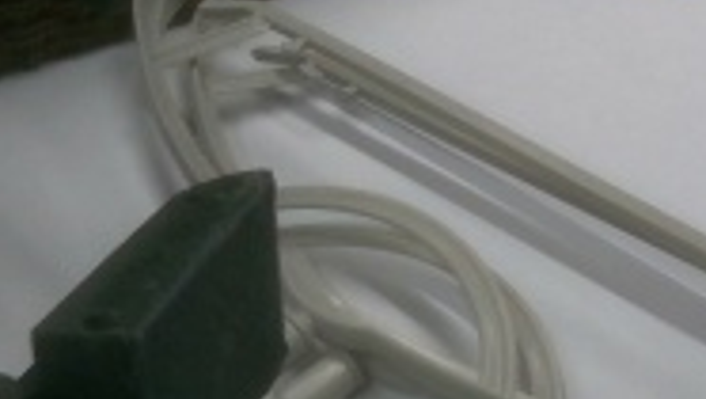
Q1. How far apart, point to point, are the spot at x=332, y=77 and the spot at x=89, y=309 (inches)? Reply in plain English.
A1. Between the spot at x=332, y=77 and the spot at x=89, y=309, the distance is 11.9in.

Q2. The spot at x=332, y=77: how much farther than the spot at x=142, y=332 (inches)? Reply in plain English.
A2. Seen from the camera, the spot at x=332, y=77 lies further off than the spot at x=142, y=332 by about 11.8in.

Q3. At what distance from the camera does the spot at x=89, y=309 appear (inches)? Reply in plain English.
A3. Looking through the camera, the spot at x=89, y=309 is about 2.9in away.

Q4. Depth of the spot at x=176, y=309 from the viewer (inches)? Reply in plain English.
A4. The picture puts the spot at x=176, y=309 at a depth of 3.0in.

Q5. Find the distance between the spot at x=74, y=28 and the camera. In inches, please. Reply in plain English.
A5. The depth at the spot at x=74, y=28 is 15.8in.

